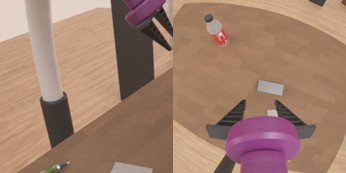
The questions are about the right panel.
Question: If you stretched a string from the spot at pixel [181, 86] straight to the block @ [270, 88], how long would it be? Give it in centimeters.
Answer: ~41.9 cm.

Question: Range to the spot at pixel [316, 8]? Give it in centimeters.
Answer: ~154.4 cm.

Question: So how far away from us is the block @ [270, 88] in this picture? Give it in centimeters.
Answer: ~40.5 cm.

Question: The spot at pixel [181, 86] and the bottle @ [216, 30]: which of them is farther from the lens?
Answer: The spot at pixel [181, 86].

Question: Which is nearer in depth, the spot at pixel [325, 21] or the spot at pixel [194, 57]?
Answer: The spot at pixel [194, 57].

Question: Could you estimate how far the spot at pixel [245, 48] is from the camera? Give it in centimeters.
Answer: ~46.1 cm.

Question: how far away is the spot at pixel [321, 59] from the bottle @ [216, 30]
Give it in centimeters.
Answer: ~47.1 cm.

